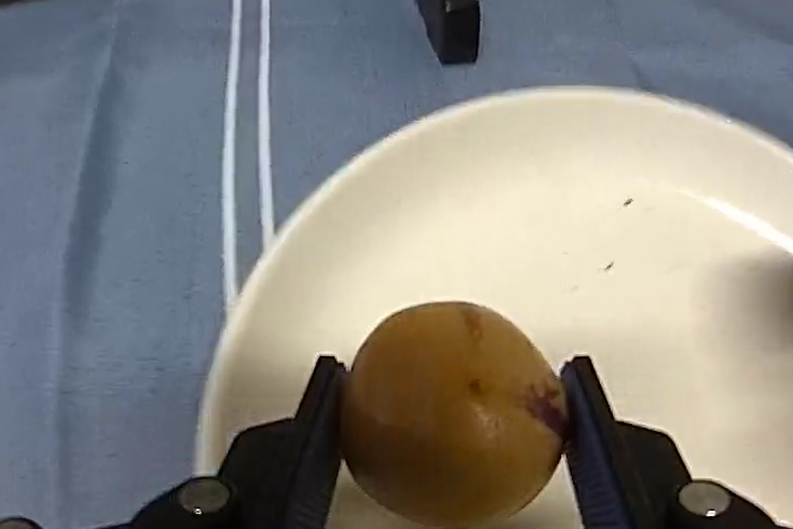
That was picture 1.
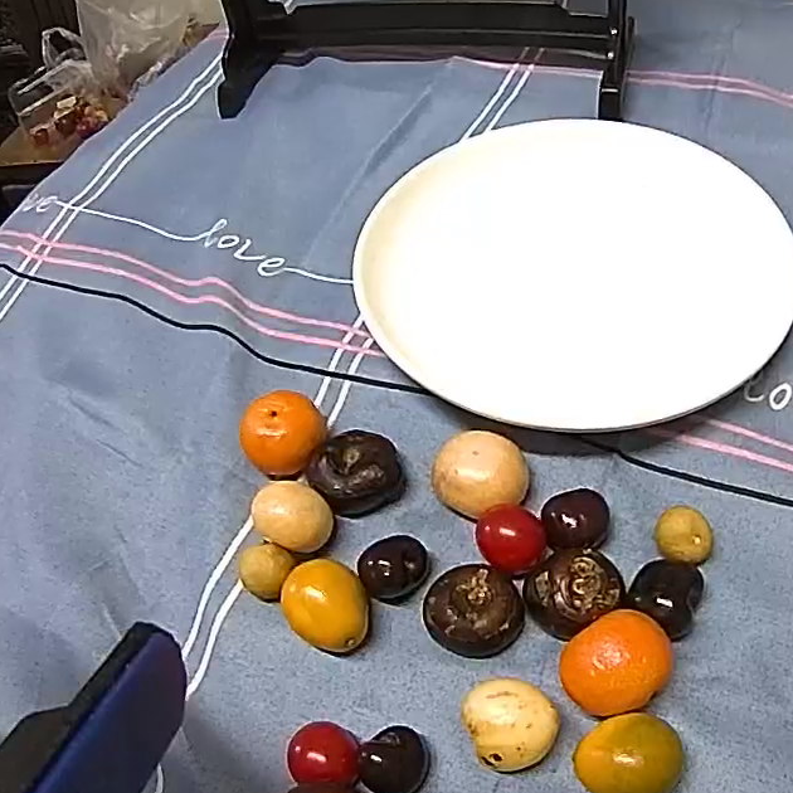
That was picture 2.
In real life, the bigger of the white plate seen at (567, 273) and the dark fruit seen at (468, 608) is the white plate.
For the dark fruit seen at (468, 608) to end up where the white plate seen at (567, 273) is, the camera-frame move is 2.0 inches right, 6.6 inches up and 5.4 inches forward.
